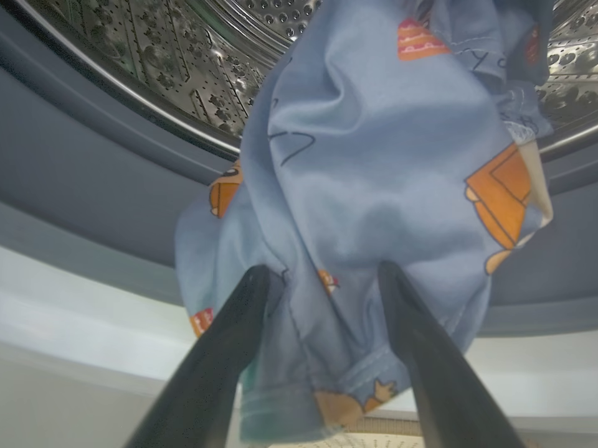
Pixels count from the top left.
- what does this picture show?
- a gripper's two dark fingers are at a blue patterned cloth hanging out of a washing machine drum.
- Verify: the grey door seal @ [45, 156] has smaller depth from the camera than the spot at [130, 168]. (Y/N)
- Y
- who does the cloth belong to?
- i can't tell who owns it from the photo.
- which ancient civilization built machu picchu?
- the inca
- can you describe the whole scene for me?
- a light blue cloth with orange patterns is draped out of the opening of a front-loading washing machine. behind it is a shiny metal drum full of holes, with a grey rubber ring and a white rim around the opening. two dark, blurry gripper fingers reach in from the bottom.
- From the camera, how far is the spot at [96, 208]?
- 12.2 cm
